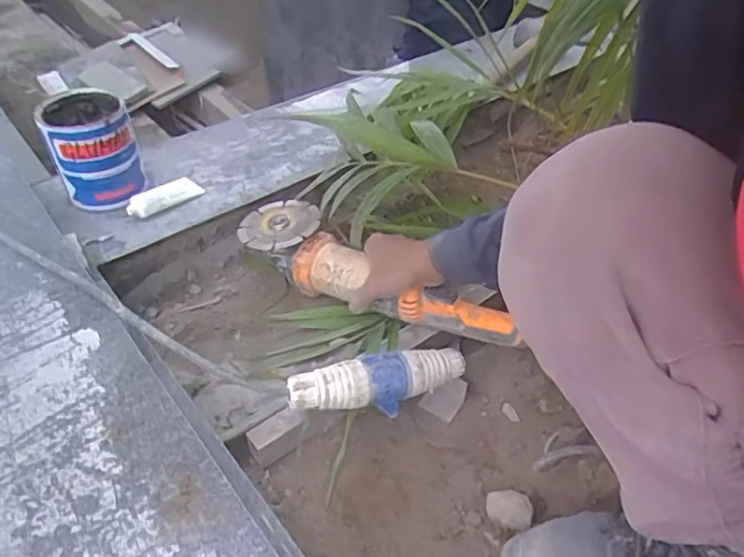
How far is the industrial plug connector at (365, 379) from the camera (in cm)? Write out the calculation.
Endpoints: (288, 394), (464, 373)
True size ≈ 18.4 cm
Apparent size = √((464 − 288)² + (394 − 373)²) = 177 px
Focal length ≈ 550 px
Depth = focal length × true size ÷ apparent size = 550 × 18.4 ÷ 177 = 57.2 cm
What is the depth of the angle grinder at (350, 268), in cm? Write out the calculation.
Endpoints: (264, 205), (514, 346)
True size ≈ 35.2 cm
Apparent size = √((514 − 264)² + (346 − 205)²) = 287 px
Depth = focal length × true size ÷ apparent size = 550 × 35.2 ÷ 287 = 67.5 cm
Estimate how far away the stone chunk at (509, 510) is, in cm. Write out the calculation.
Endpoints: (485, 510), (533, 510)
True size ≈ 4.8 cm
Apparent size = 533 − 485 = 48 px
Depth = focal length × true size ÷ apparent size = 550 × 4.8 ÷ 48 = 55.0 cm
